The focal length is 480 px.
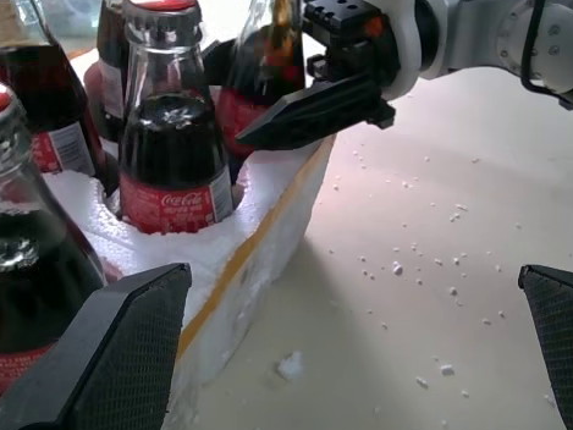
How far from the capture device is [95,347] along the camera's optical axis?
66mm

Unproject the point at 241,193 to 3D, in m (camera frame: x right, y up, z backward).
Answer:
(-0.022, 0.010, -0.236)

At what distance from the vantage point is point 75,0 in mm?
497

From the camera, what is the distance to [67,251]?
144mm

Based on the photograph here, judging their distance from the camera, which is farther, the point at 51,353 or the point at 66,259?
the point at 66,259

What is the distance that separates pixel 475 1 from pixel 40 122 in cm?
23.3

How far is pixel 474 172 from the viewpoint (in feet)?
1.454

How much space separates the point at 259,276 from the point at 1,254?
0.152m

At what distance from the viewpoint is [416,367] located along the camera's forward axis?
0.276m

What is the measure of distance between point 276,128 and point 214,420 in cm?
15.0

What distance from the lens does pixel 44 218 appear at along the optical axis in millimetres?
136

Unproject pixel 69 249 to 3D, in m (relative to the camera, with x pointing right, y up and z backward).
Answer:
(-0.064, -0.010, -0.144)

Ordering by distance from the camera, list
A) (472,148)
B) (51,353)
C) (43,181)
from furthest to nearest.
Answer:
(472,148)
(43,181)
(51,353)

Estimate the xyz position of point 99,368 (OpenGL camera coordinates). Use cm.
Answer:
(-2.5, -2.0, -6.4)

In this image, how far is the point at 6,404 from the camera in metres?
0.059

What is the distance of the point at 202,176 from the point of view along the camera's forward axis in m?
0.218

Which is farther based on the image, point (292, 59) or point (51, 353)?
point (292, 59)

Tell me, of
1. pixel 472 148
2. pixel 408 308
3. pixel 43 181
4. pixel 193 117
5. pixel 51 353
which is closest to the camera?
pixel 51 353

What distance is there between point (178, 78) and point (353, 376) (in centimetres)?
18.1

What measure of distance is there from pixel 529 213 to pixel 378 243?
6.06 inches

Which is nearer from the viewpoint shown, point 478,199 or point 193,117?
point 193,117

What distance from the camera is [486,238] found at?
14.65 inches

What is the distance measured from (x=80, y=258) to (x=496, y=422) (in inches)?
9.12
